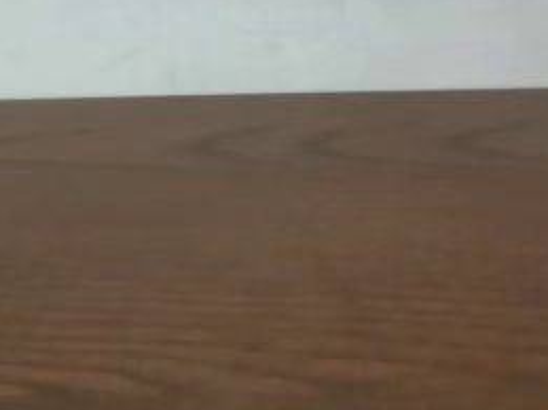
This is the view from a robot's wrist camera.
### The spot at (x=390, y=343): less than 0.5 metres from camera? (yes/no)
yes

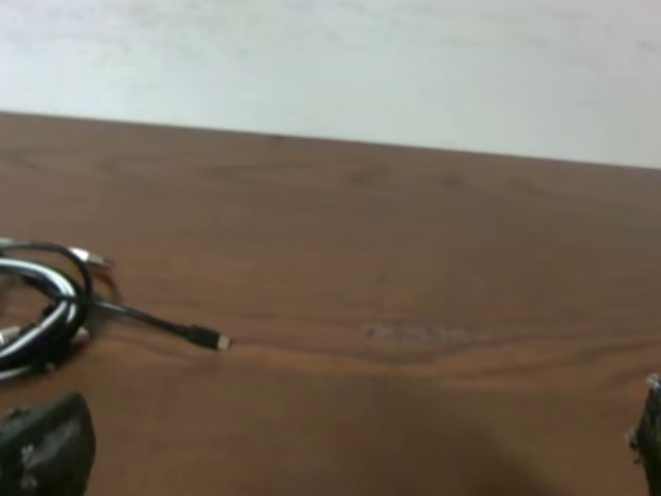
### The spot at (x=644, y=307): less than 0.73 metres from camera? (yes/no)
yes

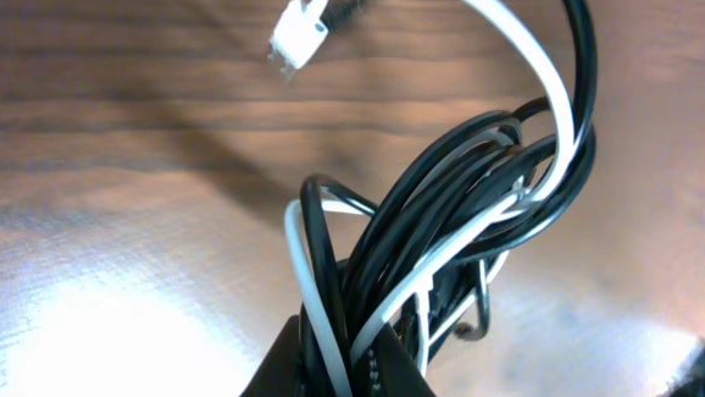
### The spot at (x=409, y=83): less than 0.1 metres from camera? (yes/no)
no

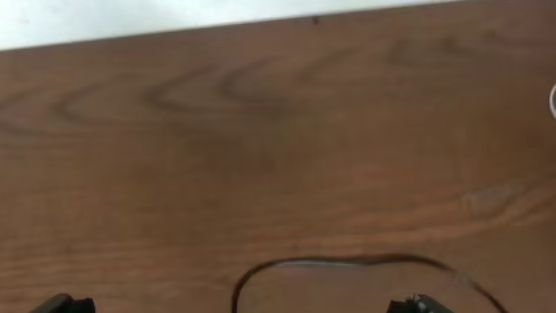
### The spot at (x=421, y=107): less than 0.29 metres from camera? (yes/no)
no

